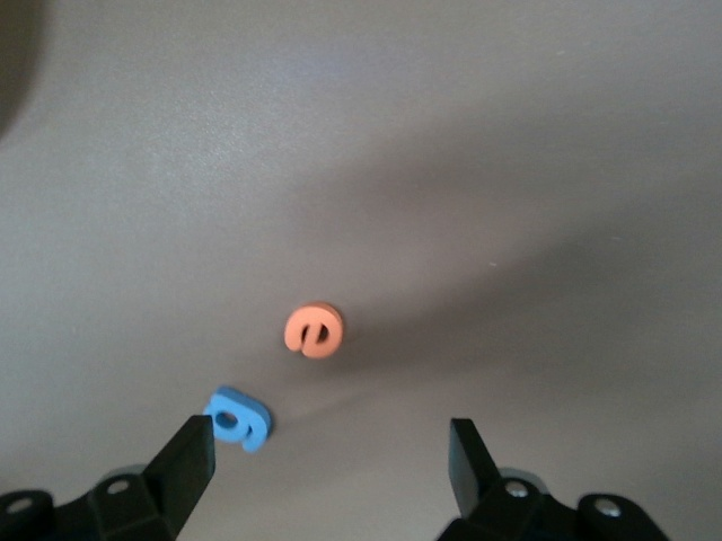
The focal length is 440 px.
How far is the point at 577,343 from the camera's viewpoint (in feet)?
0.68

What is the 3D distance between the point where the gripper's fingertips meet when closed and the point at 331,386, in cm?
5.2

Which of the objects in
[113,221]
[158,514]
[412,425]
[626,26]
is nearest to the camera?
[158,514]

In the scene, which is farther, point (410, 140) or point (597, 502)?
point (410, 140)

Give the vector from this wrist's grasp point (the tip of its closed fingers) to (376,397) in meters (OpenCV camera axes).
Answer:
(0.017, 0.003, 0.053)

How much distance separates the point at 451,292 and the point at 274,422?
11.1 centimetres

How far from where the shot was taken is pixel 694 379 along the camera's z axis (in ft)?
0.69

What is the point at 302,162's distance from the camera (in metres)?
0.19

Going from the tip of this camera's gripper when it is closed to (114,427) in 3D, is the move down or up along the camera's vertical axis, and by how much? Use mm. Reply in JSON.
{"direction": "down", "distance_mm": 21}

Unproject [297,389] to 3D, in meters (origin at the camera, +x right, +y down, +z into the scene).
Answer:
(-0.033, 0.058, 0.217)

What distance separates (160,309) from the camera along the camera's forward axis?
207mm

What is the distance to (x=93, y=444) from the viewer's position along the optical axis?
0.23 metres

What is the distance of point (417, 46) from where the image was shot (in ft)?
0.58

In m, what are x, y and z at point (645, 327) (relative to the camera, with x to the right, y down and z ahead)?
(0.134, 0.026, 0.205)

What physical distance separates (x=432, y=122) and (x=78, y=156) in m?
0.15

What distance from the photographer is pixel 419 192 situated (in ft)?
0.62

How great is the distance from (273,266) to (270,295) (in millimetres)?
14

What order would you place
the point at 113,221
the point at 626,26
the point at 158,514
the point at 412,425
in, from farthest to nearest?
the point at 412,425 → the point at 113,221 → the point at 626,26 → the point at 158,514

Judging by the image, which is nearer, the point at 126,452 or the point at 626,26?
the point at 626,26

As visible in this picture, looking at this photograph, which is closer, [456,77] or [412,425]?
[456,77]

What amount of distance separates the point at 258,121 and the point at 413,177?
0.07m

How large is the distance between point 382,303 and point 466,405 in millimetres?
68

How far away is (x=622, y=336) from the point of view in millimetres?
206

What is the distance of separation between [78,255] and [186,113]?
3.34 inches

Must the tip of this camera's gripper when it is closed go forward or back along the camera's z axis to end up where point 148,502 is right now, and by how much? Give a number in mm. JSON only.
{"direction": "back", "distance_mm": 64}

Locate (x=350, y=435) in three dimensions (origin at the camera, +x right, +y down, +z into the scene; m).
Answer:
(-0.007, 0.084, 0.223)

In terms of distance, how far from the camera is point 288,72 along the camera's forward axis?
0.18m
